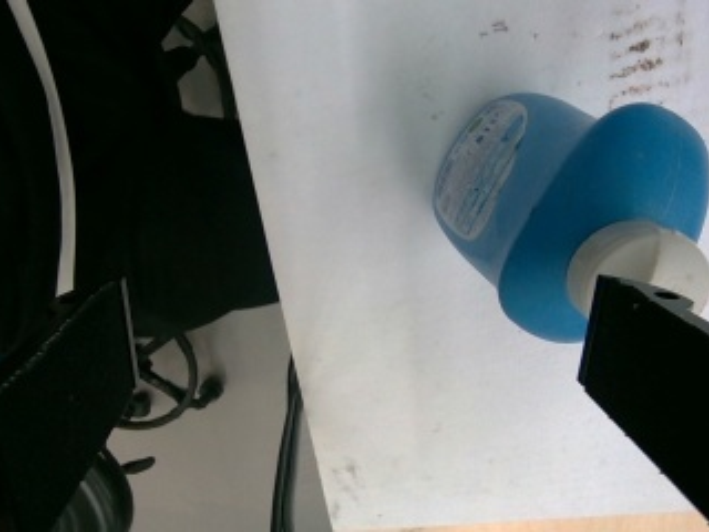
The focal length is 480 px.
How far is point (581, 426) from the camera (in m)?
0.364
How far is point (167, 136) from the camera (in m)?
0.421
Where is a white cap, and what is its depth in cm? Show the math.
Position in the image: (639, 251)
Endpoints: (570, 267), (707, 265)
Size in pixels = sqrt((707 - 570)^2 + (267 - 265)^2) = 137 px
True size: about 3.4 cm
Depth = focal length * true size / size in pixels = 480 * 3.4 / 137 = 11.9 cm
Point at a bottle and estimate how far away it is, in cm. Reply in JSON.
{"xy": [570, 193], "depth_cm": 15.0}
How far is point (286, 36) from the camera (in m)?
0.289
